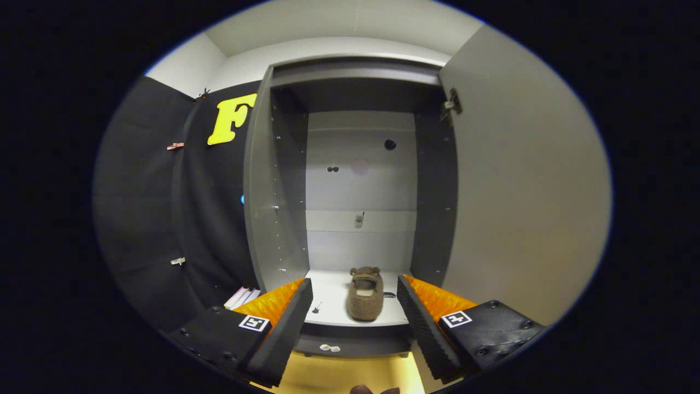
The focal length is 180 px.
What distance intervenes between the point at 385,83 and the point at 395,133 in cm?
25.4

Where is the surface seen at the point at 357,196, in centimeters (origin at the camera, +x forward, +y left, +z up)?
(55.8, -0.9, 2.7)

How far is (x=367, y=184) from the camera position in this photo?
0.554m

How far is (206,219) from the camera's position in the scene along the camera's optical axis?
2.120ft

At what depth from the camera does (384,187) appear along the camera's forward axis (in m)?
0.552

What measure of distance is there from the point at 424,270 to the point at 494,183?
1.137 ft

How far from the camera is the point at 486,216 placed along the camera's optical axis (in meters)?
0.204

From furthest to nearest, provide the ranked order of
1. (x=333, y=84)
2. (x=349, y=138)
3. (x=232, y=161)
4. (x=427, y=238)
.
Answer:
(x=232, y=161), (x=349, y=138), (x=427, y=238), (x=333, y=84)

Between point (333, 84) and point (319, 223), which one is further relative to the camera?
point (319, 223)

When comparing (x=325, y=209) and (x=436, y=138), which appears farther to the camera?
(x=325, y=209)

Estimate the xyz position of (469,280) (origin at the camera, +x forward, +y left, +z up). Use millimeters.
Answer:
(224, -188, -143)

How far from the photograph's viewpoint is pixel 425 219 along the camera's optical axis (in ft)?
1.522

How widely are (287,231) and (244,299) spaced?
1.087 ft

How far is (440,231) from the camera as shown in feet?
1.198

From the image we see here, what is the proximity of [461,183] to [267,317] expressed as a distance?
13.16 inches

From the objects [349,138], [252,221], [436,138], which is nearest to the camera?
[252,221]

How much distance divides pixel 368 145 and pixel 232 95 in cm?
83.1

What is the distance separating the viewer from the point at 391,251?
1.867ft

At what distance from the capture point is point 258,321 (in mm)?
65

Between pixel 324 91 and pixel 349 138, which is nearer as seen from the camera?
pixel 324 91

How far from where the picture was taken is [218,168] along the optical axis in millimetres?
646

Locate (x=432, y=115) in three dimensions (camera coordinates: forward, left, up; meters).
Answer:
(0.361, -0.191, 0.250)

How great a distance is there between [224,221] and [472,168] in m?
0.915
